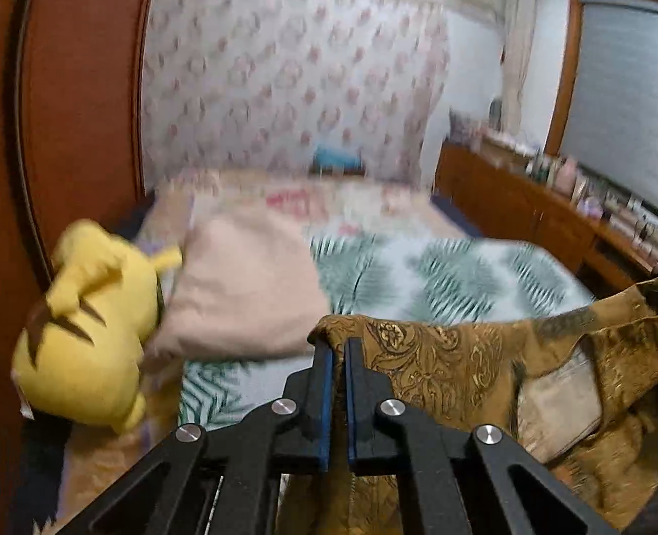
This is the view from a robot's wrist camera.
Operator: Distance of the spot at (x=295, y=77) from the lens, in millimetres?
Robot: 1728
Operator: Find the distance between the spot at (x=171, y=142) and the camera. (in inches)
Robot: 68.9
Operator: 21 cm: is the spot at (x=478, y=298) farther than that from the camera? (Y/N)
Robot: Y
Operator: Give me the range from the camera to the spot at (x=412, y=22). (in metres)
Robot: 1.612
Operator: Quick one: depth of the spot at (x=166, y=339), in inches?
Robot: 9.4
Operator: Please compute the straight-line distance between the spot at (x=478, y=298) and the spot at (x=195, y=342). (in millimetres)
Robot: 347
